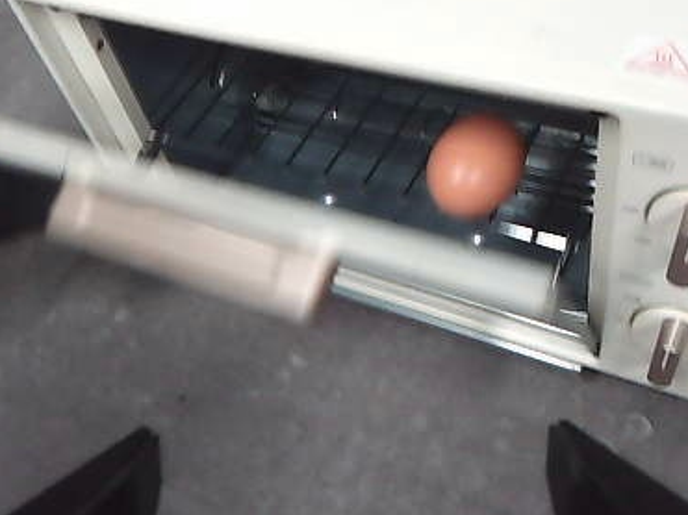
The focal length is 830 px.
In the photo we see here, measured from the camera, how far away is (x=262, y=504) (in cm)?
43.0

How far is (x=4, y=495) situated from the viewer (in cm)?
46.1

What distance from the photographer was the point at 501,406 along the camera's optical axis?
44.0cm

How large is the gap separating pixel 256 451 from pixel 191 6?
0.759ft

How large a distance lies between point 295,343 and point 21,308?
0.620 ft

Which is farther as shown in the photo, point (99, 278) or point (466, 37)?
point (99, 278)

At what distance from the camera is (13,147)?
39.5 cm

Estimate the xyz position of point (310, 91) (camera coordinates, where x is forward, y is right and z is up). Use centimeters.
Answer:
(56.1, -2.2, 11.2)

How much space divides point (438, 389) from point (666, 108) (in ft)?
0.73

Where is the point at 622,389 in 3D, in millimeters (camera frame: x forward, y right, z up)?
(433, 144, -69)

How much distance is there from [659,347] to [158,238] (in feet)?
0.70

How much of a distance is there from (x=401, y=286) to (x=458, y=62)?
17.3 centimetres

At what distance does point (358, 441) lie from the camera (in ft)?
1.45

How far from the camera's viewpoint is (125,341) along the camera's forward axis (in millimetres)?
513

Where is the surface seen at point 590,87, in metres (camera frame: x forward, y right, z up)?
(0.285, 0.084, 0.058)

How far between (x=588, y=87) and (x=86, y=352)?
350 mm

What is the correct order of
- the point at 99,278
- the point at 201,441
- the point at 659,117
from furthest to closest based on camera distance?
the point at 99,278, the point at 201,441, the point at 659,117

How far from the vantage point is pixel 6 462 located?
0.47 meters

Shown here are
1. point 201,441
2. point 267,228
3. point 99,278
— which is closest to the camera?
point 267,228

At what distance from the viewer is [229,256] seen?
1.109ft

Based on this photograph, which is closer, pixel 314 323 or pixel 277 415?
pixel 277 415

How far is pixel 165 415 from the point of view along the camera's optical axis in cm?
47.4

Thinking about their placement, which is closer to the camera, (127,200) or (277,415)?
(127,200)
